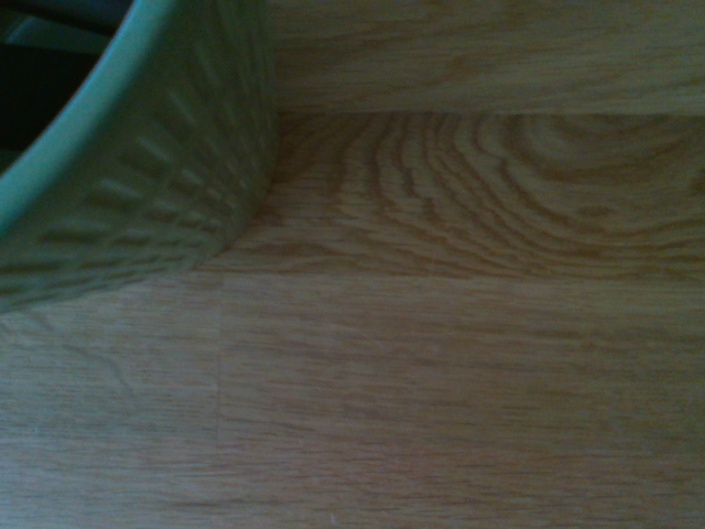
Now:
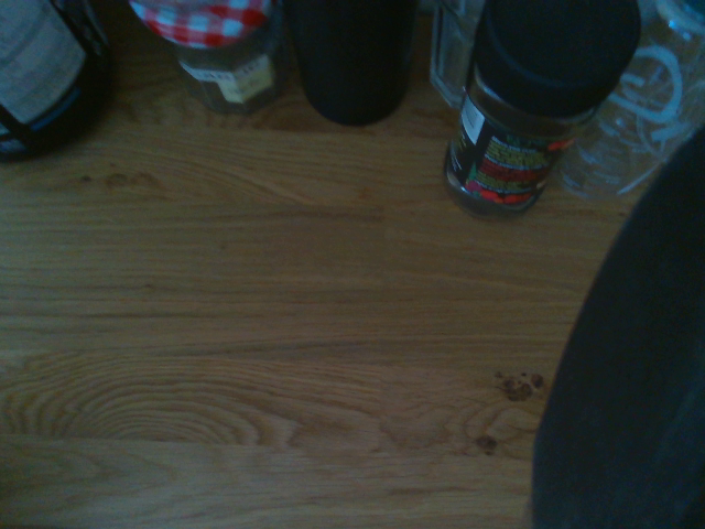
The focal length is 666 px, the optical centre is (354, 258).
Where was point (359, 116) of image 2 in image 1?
out of view
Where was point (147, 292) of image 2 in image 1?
out of view
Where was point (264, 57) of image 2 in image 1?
out of view
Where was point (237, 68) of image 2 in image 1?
out of view
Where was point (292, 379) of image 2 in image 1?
out of view
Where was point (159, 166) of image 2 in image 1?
out of view
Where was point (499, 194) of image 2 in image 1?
out of view
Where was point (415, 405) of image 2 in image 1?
out of view
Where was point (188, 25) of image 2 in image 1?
out of view
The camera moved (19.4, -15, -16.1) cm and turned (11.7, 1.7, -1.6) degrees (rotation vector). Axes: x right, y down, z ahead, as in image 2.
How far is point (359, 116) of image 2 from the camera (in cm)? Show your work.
In image 1: out of view, so can't triangulate
Estimated depth ≈ 42.6 cm
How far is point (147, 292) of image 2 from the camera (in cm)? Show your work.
In image 1: out of view, so can't triangulate
Estimated depth ≈ 40.7 cm
